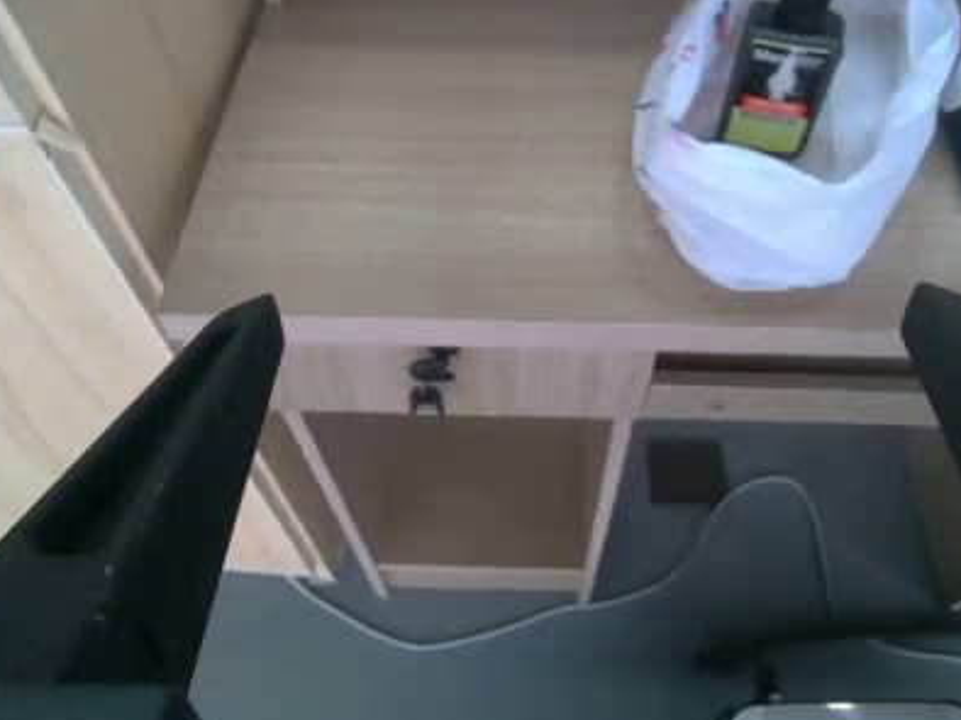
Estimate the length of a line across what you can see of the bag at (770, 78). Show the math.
Physical span ≈ 16.8 cm
Edges: (672, 29), (923, 155)
Span in the image = sqrt((923 - 672)^2 + (155 - 29)^2) = 281 px
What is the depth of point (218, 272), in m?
0.501
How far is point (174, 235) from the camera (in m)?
0.559
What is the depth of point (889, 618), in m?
1.053
